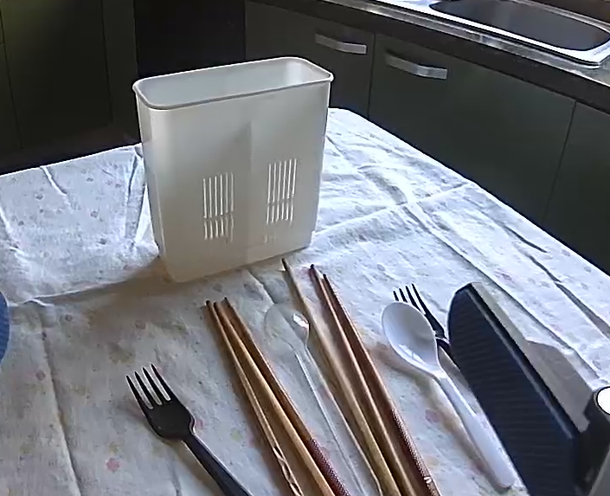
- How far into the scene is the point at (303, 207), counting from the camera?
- 44.1 cm
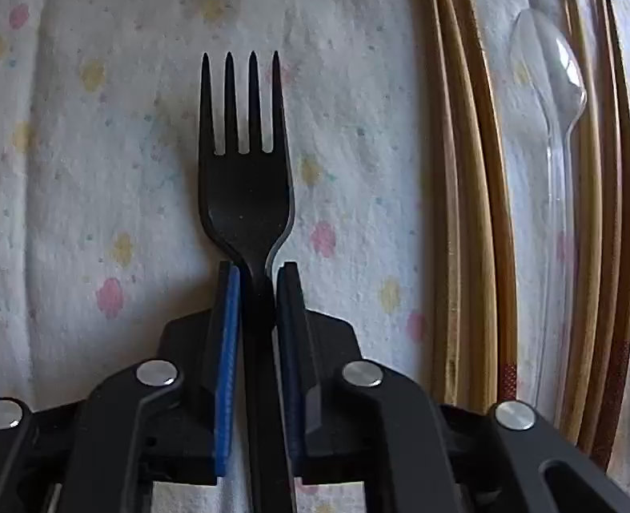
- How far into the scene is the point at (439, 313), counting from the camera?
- 14.3 cm
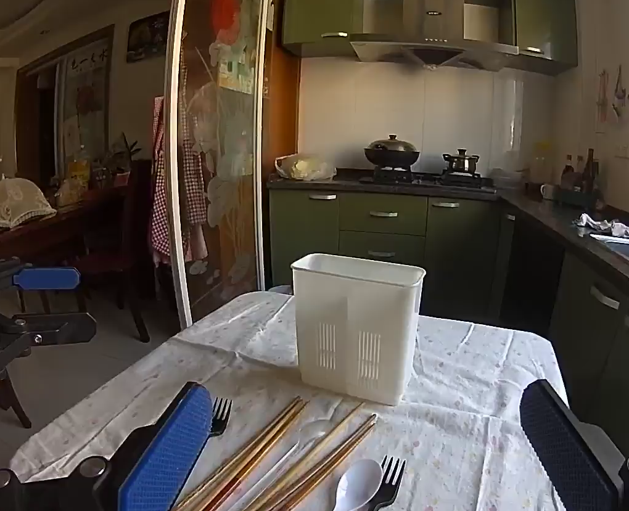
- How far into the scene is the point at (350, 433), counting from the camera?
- 37.3 cm
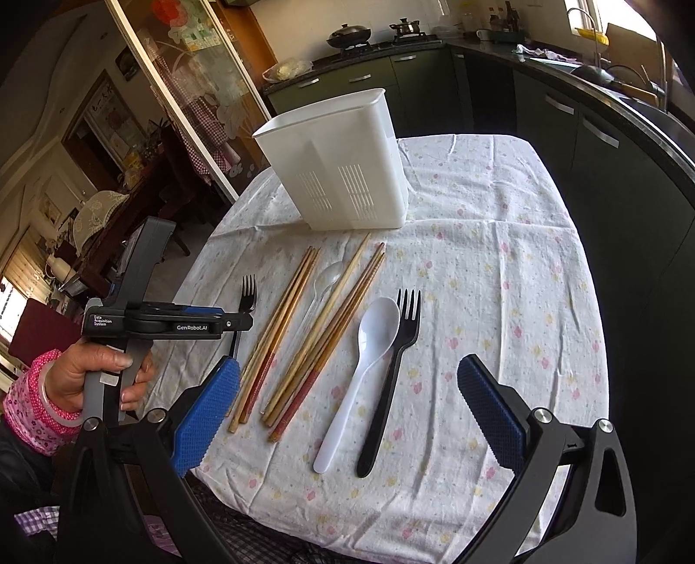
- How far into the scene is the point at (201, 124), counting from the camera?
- 102.6 cm
